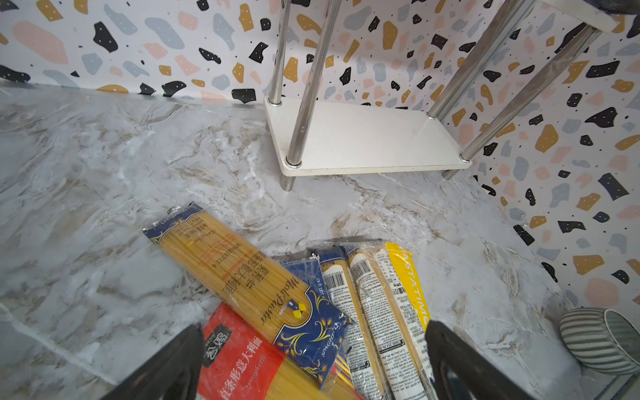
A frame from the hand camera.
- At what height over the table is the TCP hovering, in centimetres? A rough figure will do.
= 24
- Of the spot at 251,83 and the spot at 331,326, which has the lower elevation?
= spot at 251,83
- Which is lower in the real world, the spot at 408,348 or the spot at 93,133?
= spot at 93,133
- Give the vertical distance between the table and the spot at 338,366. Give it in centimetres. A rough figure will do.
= 3
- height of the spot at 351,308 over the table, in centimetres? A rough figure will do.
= 4
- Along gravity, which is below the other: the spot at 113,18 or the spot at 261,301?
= spot at 261,301
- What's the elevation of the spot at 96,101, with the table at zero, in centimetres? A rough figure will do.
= 0
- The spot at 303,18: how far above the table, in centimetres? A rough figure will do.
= 17
